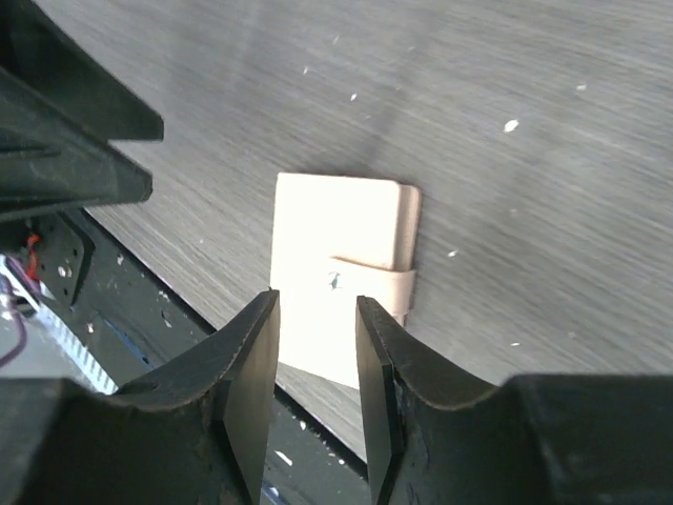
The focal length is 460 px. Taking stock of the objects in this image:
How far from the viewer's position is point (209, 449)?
0.060 m

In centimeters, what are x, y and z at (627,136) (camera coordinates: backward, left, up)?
(-17.8, -11.2, 4.5)

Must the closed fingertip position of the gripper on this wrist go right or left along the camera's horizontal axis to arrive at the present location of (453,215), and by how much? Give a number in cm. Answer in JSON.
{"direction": "right", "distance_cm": 6.3}

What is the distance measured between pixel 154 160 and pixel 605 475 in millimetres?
335

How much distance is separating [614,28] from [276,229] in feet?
0.576

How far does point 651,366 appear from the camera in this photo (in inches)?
7.12

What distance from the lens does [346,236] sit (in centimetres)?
22.6

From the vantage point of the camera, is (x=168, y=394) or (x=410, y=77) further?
(x=410, y=77)

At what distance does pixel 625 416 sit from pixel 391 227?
181 millimetres

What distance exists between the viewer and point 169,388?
72 mm

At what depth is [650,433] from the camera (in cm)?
3.3

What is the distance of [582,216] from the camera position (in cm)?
18.9

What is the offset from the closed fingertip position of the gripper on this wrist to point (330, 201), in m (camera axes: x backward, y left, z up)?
(-0.080, -0.005, 0.043)

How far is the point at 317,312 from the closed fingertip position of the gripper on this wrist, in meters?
0.090

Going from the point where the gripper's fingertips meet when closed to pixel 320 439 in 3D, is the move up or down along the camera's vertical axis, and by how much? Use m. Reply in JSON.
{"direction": "down", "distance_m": 0.093}

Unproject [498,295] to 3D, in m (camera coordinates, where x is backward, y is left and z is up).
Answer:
(-0.208, -0.073, -0.019)

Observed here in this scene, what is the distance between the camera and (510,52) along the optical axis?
196mm

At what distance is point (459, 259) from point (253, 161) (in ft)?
0.443

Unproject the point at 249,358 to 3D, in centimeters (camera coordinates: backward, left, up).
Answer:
(-9.3, 1.8, -2.2)

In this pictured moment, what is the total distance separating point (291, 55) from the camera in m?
0.252

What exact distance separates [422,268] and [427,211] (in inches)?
1.10

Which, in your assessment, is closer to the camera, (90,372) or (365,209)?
(365,209)

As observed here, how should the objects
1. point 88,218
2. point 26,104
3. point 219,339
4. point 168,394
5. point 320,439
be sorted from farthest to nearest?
point 88,218 > point 320,439 > point 26,104 > point 219,339 > point 168,394

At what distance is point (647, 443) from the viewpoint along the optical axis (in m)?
0.032

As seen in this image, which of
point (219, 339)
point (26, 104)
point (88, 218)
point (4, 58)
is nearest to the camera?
point (219, 339)

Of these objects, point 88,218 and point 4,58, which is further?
point 88,218

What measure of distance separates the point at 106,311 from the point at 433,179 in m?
0.289
